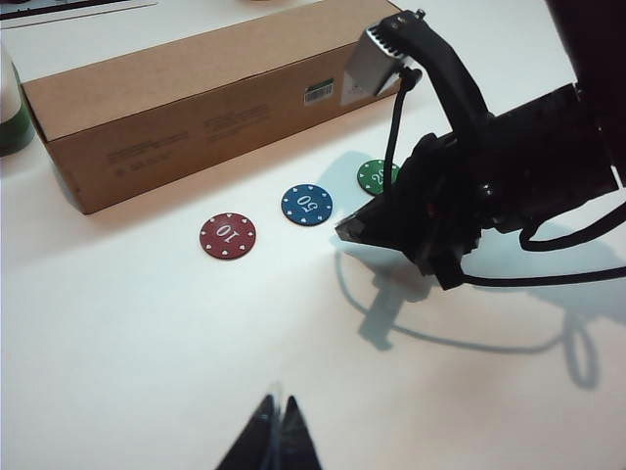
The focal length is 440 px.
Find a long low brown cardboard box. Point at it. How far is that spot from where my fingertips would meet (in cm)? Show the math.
Where the fingertips would meet: pixel (277, 414), depth ≈ 9.5 cm
Long low brown cardboard box: pixel (185, 108), depth ≈ 29.6 cm
Ahead = object depth − fingertip depth = 29.6 − 9.5 = 20.1 cm
Right of the fingertips ≈ -8.1 cm
Down from the fingertips ≈ -12.3 cm
Distance = √(ahead² + right² + down²) = √(20.1² + (-8.1)² + (-12.3)²) = 24.9 cm
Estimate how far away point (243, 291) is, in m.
0.29
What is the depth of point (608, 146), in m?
0.19
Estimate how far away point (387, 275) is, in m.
0.30
